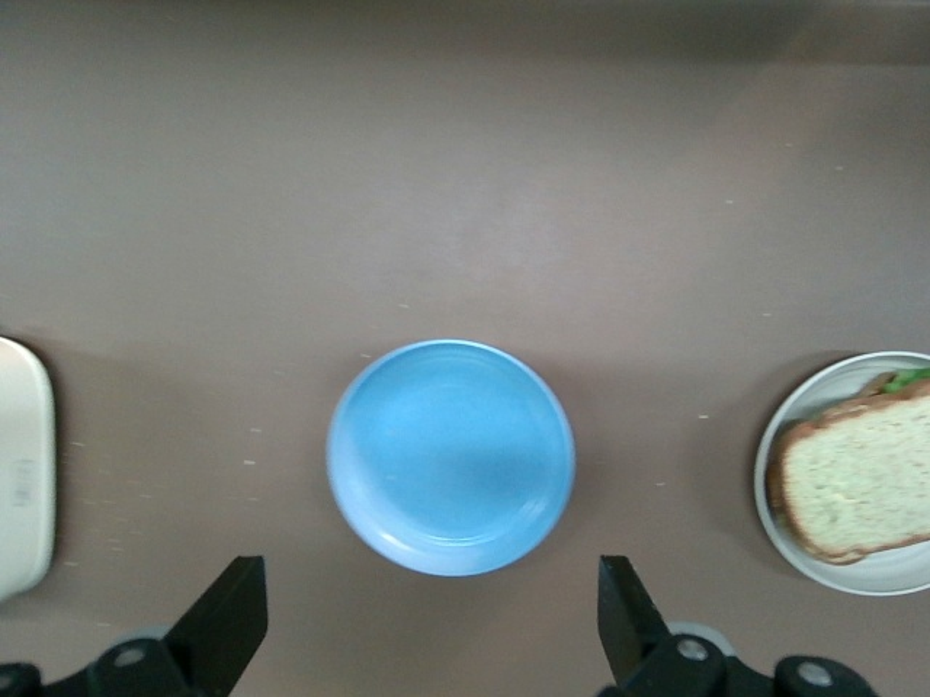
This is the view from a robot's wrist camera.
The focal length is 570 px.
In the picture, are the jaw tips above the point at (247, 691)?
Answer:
Yes.
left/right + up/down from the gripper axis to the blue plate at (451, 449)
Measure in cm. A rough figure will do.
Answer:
The gripper should go 1 cm to the left and 4 cm down.
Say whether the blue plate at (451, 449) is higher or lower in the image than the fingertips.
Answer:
In the image, the blue plate at (451, 449) appears higher than the fingertips.
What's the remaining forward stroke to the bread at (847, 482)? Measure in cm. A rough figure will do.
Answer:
It's 25 cm.
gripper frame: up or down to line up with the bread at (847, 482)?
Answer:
To aim directly at the bread at (847, 482), the end effector must shift, in its own frame, down.
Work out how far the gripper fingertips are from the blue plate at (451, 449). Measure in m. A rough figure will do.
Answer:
About 0.31 m from the blue plate at (451, 449).
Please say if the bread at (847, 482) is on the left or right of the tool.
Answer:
For the bread at (847, 482), it's right.
